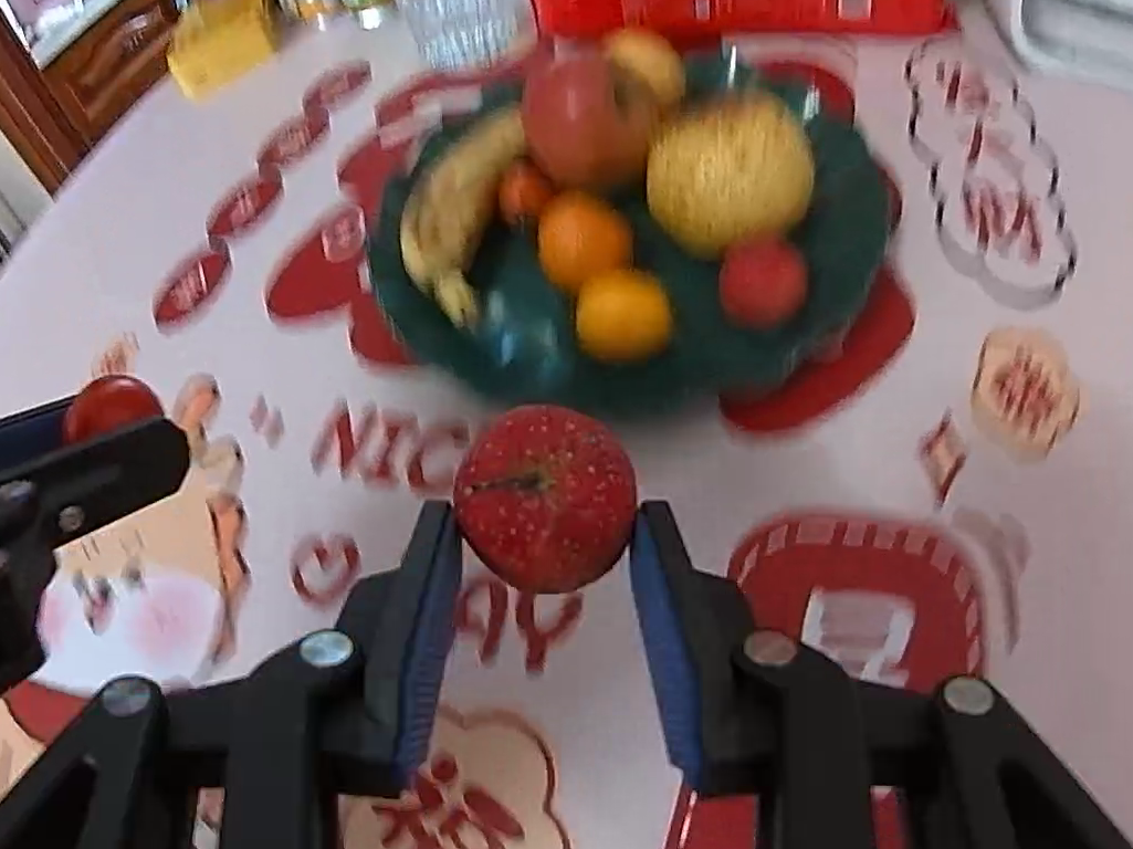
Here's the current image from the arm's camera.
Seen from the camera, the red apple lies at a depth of 4 in.
